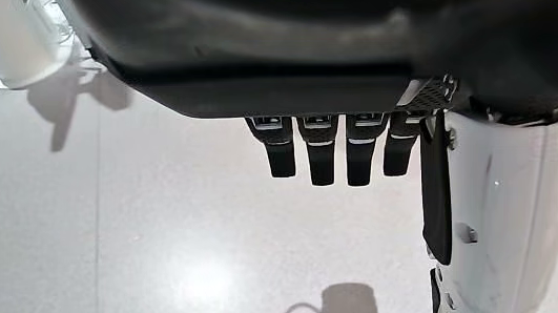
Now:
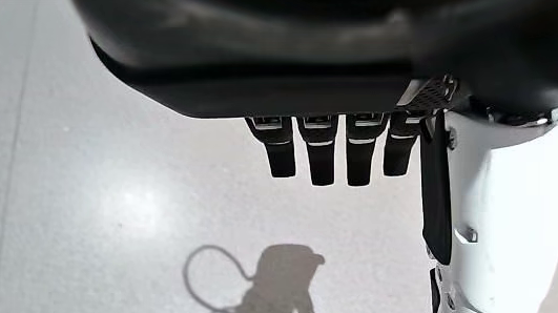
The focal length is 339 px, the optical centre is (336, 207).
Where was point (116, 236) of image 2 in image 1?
out of view
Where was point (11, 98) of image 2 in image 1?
[90, 221]
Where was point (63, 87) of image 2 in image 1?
[130, 201]
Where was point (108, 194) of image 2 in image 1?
[180, 289]
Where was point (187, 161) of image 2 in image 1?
[243, 242]
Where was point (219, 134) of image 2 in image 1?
[266, 210]
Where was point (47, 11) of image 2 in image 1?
[109, 140]
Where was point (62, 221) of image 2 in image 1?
out of view
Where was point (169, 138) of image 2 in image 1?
[224, 224]
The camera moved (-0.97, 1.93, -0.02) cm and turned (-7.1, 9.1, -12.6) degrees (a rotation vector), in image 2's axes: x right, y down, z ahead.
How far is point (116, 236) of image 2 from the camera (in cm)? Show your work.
Match in image 1: out of view, so can't triangulate
Depth ~ 48.8 cm
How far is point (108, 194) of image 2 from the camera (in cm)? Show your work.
Match in image 1: (180, 289)
Lens distortion: small
Corrected for the turn = (180, 289) rotated by (7.1, -9.1, 12.6) degrees = (102, 207)
Parallax in y = 207 - 194 = 13 px
Pixels from centre = 207 - 207 = 0 px
Depth = (focal length * move down - pixels from centre * move ahead) / parallax = (339 * 1.93 - 0 * (-0.02)) / 13 = (654.27 - 0) / 13 = 654.27 / 13 = 50.3 cm
